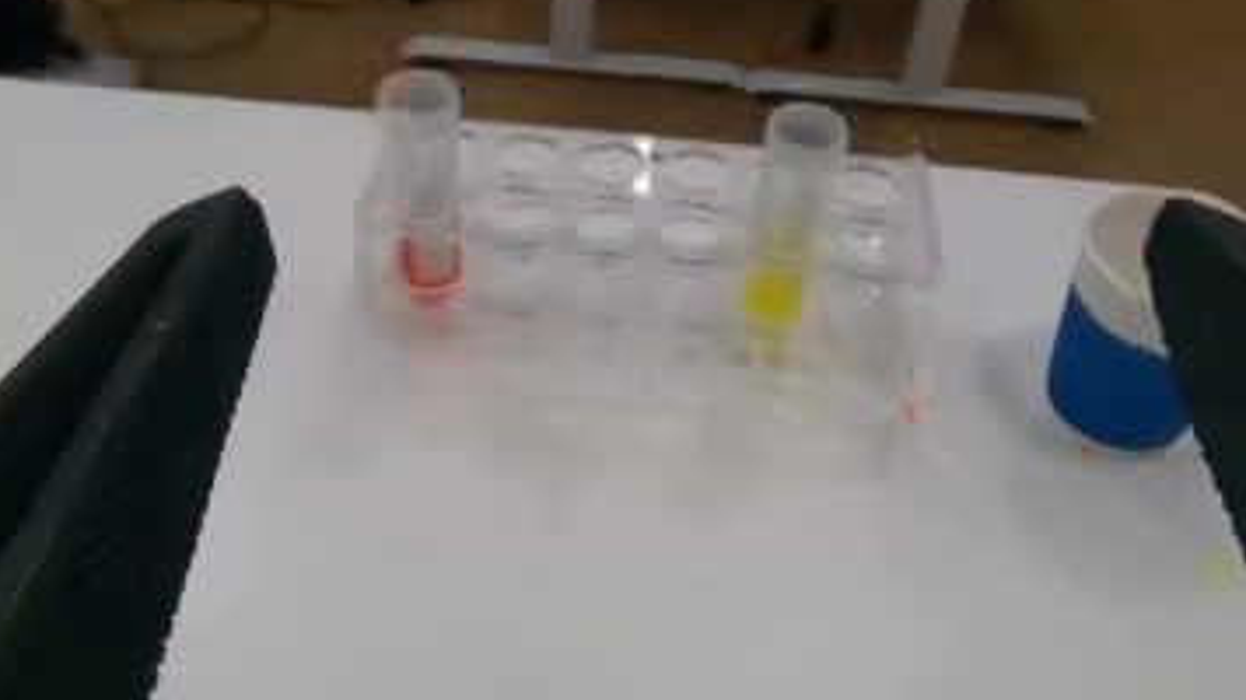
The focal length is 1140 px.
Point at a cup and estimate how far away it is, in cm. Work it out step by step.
Pixel: (1111, 390)
Endpoints: (1108, 447), (1158, 190)
Span in pixels = sqrt((1158 - 1108)**2 + (447 - 190)**2) = 262 px
Real span ~ 10.7 cm
Distance = focal length * real span / span in pixels = 1140 * 10.7 / 262 = 46.6 cm
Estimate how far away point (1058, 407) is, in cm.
47.9
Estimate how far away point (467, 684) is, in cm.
38.9
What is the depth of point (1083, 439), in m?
0.482
